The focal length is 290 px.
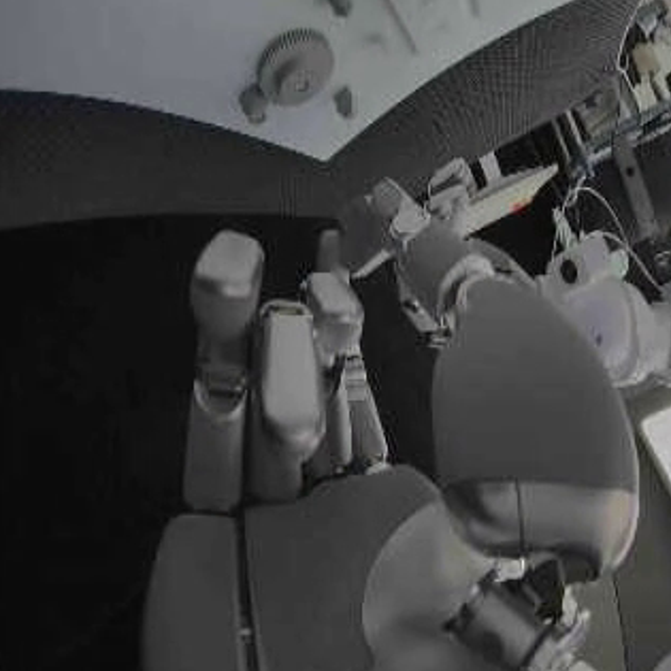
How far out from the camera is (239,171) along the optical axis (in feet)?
0.99

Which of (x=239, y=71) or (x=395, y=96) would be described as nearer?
(x=239, y=71)

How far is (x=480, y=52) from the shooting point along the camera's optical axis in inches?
8.84

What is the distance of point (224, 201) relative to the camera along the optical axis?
1.138ft

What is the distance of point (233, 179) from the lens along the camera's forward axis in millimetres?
312

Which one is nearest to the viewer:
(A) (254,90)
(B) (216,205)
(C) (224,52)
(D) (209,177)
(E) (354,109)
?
(C) (224,52)

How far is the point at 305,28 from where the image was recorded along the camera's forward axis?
0.16m

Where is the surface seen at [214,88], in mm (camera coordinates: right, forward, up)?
(-98, 176, 144)

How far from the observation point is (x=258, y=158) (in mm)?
296

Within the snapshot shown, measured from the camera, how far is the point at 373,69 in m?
0.22

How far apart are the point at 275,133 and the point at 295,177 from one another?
0.11 metres

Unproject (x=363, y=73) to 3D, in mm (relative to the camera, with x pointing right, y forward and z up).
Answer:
(18, 222, 195)

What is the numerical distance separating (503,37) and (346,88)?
0.608 ft

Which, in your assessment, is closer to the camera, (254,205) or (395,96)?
(395,96)

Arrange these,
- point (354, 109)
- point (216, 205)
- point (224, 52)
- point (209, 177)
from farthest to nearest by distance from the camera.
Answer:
point (216, 205) > point (209, 177) > point (354, 109) > point (224, 52)

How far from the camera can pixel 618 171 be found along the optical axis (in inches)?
28.30

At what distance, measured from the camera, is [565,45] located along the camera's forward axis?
21.7 cm

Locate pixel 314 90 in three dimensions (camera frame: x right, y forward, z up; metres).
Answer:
(-0.023, 0.197, 0.155)

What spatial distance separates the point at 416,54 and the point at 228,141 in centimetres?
19.3

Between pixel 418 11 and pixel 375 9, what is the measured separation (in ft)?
0.12

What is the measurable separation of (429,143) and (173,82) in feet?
1.33

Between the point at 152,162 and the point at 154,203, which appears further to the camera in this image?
the point at 154,203

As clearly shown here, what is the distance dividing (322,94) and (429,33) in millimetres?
109
